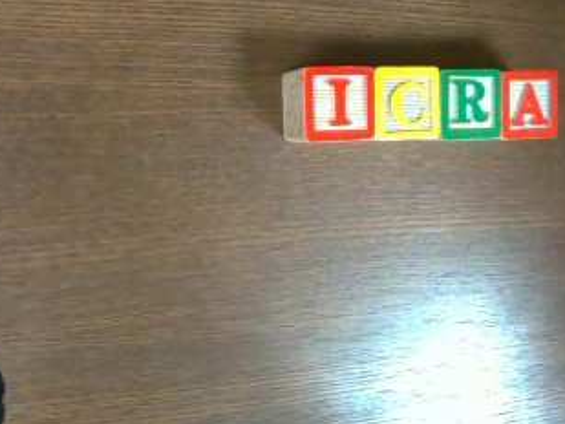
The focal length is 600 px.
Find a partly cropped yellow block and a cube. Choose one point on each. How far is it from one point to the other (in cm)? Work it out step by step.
Partly cropped yellow block: at (406, 84), depth ≈ 24.6 cm
Cube: at (533, 86), depth ≈ 26.6 cm
Gap in the image plane ≈ 6.1 cm
Depth gap = 26.6 - 24.6 = 2.0 cm
Total distance = √(gap in the image plane² + depth gap²) = √(6.1² + 2.0²) = 6.4 cm
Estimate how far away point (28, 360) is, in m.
0.24
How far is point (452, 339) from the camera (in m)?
0.30
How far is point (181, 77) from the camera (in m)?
0.25
